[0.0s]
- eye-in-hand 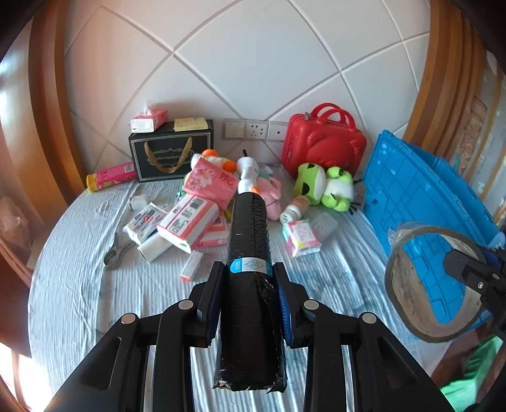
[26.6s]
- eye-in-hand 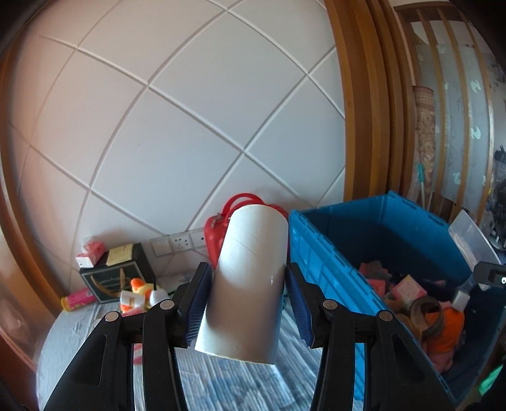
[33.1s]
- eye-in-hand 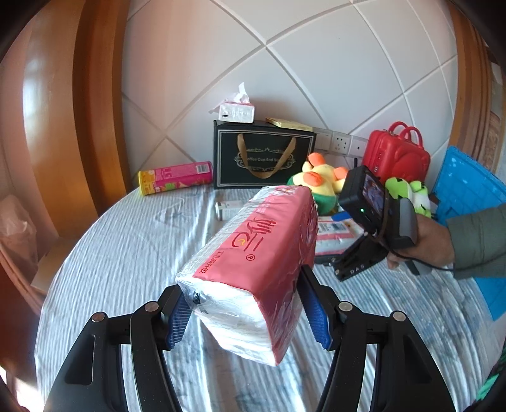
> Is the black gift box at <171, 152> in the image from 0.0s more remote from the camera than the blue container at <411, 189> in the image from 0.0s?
yep
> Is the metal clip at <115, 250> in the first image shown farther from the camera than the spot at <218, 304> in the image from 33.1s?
yep
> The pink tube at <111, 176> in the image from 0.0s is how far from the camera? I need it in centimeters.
approximately 55.4 cm
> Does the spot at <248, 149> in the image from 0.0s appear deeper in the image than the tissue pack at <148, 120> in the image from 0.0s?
yep
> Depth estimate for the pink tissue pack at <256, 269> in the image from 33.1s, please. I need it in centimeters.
approximately 8.2 cm
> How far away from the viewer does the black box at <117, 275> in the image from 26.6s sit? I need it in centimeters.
approximately 56.5 cm
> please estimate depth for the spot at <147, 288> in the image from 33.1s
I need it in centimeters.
approximately 26.7 cm
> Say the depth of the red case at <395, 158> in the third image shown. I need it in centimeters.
approximately 50.5 cm
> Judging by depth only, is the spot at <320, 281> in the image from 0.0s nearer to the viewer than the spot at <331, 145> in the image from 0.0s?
yep
